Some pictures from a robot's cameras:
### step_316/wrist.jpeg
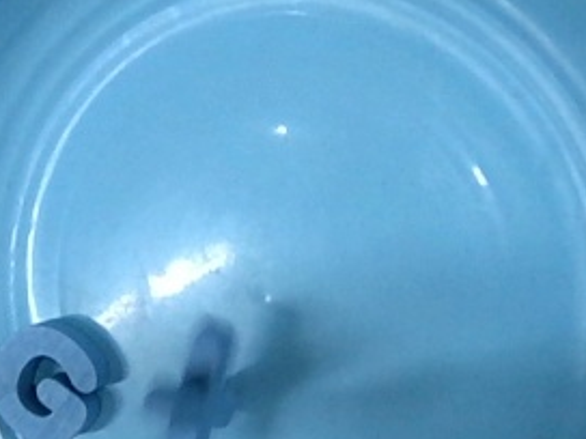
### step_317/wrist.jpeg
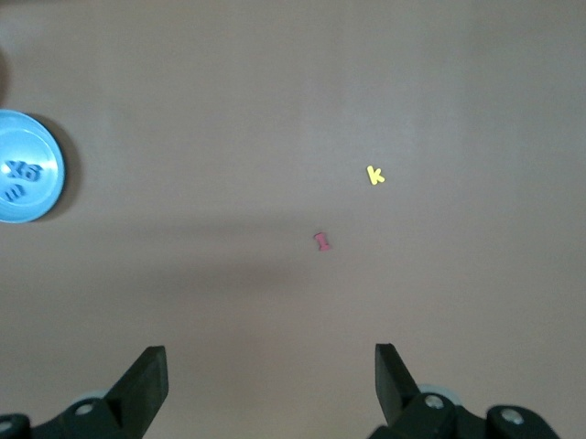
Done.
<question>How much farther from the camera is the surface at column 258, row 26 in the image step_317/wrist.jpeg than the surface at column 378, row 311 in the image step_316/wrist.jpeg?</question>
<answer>40.1 cm.</answer>
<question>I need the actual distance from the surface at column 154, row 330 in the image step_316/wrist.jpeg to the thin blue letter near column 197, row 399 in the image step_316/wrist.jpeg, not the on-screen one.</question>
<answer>About 2.3 cm.</answer>
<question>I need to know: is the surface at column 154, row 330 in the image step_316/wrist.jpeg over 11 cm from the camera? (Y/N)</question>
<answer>Y.</answer>
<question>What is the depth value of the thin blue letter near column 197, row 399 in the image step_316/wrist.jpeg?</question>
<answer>About 20.4 cm.</answer>
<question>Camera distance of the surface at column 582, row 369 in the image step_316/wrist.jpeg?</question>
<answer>About 18.1 cm.</answer>
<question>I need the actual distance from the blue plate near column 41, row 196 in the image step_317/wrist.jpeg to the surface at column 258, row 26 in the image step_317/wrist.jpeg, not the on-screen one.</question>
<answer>About 49.4 cm.</answer>
